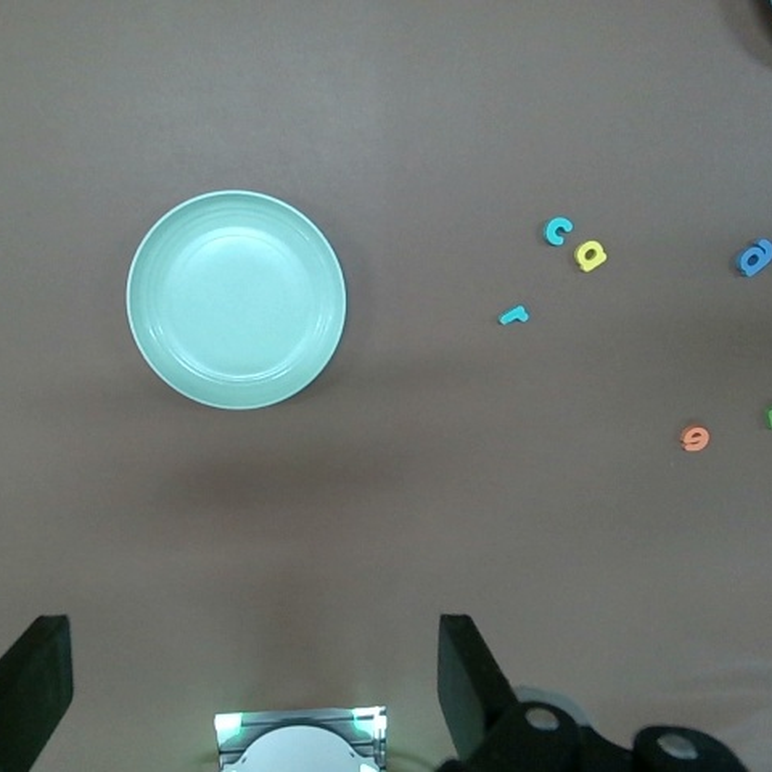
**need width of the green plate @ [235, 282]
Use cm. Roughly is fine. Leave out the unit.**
20

